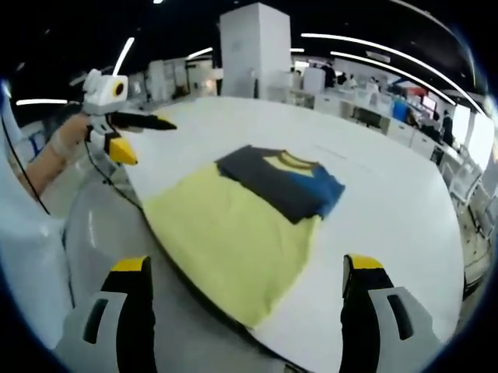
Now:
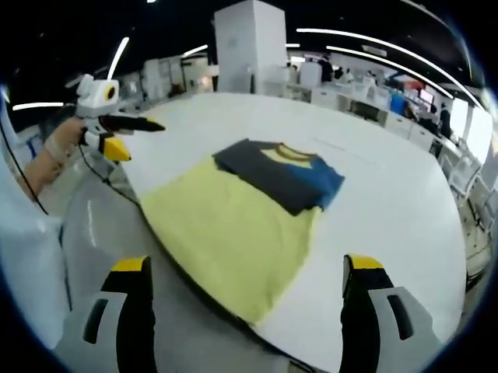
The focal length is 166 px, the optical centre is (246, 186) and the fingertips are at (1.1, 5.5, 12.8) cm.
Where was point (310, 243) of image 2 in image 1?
[309, 251]
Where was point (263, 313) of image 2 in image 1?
[261, 318]
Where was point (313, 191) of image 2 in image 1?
[314, 200]
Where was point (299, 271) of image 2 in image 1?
[298, 277]
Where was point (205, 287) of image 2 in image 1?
[205, 291]
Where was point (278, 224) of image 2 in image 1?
[278, 231]
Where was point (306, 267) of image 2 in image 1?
[305, 274]
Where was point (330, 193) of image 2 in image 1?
[330, 201]
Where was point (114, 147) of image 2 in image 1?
[120, 149]
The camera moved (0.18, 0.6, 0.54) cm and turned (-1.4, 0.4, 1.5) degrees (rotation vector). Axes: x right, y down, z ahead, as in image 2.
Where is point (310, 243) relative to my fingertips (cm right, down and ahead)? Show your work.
Same point in image 1: (309, 251)
Lens distortion: too large to triangulate
Depth by eye ≈ 24.7 cm
Right of the camera ≈ 10.5 cm
Down from the camera ≈ 9.5 cm
Offset = (right, down, depth) − fingertips = (10.5, 9.5, 24.7) − (1.1, 5.5, 12.8) = (9.4, 4.0, 11.9) cm
If I closed now, would that point be between the fingertips? no
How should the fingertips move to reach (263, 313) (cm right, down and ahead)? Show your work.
Same point in image 1: (261, 318)
Lens distortion: too large to triangulate
Depth by eye ≈ 16.8 cm
Right of the camera ≈ 2.2 cm
Down from the camera ≈ 16.7 cm
Offset = (right, down, depth) − fingertips = (2.2, 16.7, 16.8) − (1.1, 5.5, 12.8) = (1.1, 11.2, 4.0) cm
If I closed now, would that point be between the fingertips? no
